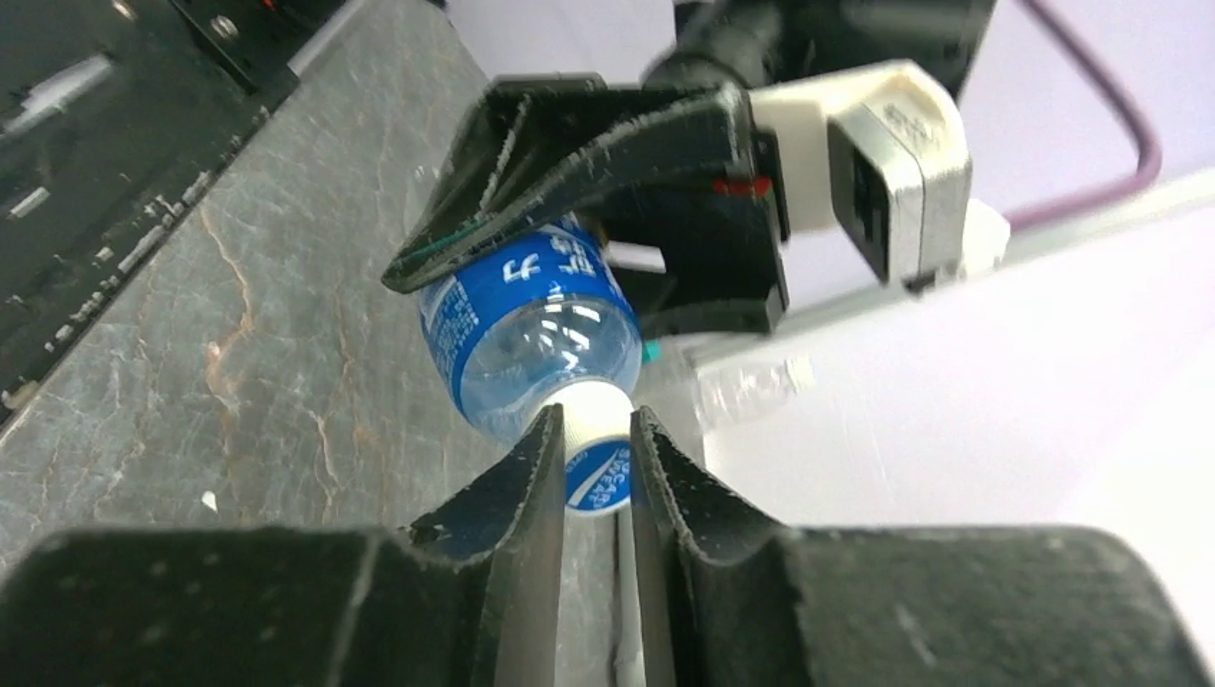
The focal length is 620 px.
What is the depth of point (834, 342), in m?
0.969
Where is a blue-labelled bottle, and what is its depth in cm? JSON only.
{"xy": [529, 321], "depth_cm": 17.6}
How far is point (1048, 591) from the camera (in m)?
0.032
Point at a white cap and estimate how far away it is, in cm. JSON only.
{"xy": [596, 404], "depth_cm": 15.1}
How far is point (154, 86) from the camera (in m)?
0.309
